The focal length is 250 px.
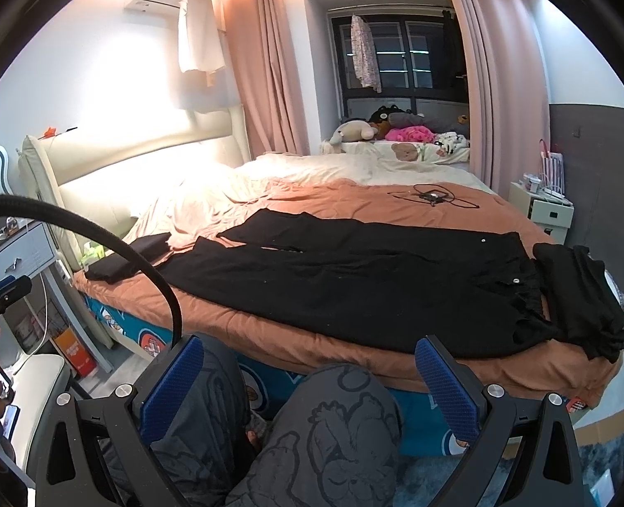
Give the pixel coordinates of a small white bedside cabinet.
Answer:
(547, 210)

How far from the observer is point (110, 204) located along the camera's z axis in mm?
813

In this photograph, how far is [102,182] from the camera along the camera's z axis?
2.482 ft

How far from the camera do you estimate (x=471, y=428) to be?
0.057 m

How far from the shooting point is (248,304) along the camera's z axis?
34.6 cm

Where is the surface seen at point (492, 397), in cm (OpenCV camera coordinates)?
(6.1, 4.7, 6.0)

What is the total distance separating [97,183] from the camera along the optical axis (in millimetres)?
735

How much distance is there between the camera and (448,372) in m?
0.080

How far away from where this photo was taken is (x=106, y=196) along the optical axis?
0.788m

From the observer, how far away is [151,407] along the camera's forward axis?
0.202 ft

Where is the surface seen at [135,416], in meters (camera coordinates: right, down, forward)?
(-0.057, 0.052, 0.056)
